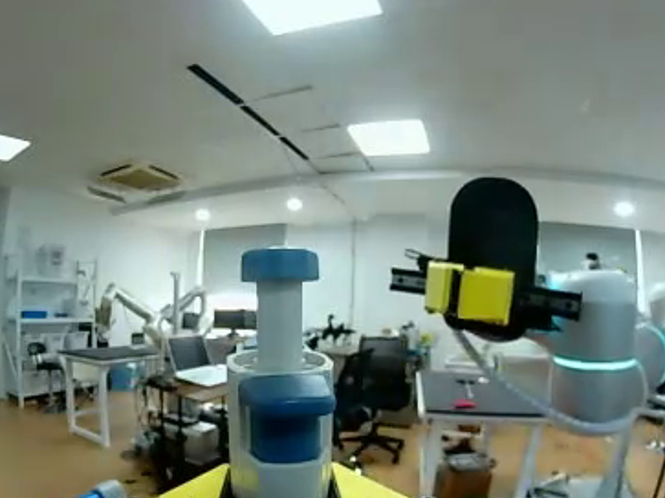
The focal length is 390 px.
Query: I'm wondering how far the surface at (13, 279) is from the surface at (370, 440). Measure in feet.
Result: 14.2
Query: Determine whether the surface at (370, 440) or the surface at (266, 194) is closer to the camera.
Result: surface at (370, 440)
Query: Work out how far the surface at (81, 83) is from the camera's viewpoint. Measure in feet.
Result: 6.7
